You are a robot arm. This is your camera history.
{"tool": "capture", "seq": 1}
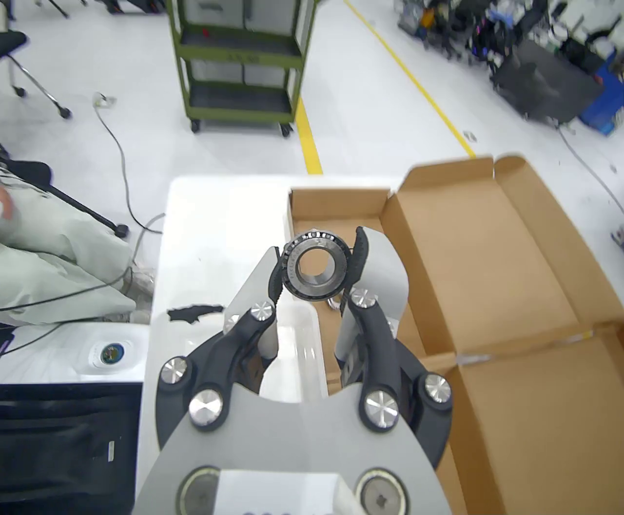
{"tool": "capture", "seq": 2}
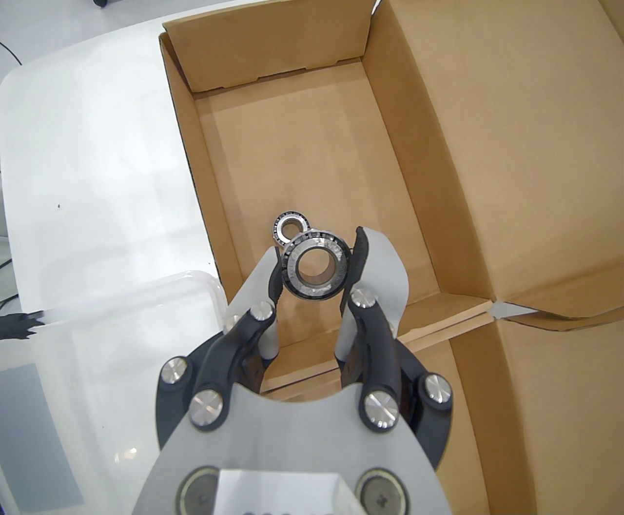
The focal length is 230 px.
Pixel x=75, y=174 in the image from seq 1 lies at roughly 1108 mm from the camera.
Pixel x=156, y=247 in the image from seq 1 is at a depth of 1003 mm.
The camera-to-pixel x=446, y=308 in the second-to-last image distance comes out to 351 mm.
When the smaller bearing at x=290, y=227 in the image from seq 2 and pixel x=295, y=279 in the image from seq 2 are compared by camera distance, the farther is the smaller bearing at x=290, y=227 in the image from seq 2.
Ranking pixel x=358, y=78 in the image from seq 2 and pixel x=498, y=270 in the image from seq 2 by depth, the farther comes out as pixel x=358, y=78 in the image from seq 2.
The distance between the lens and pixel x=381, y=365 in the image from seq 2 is 64 mm.
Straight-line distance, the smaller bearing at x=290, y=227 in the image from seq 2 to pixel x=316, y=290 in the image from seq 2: 129 mm.
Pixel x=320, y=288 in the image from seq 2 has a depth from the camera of 120 mm.
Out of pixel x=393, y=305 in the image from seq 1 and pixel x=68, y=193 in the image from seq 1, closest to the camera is pixel x=393, y=305 in the image from seq 1.
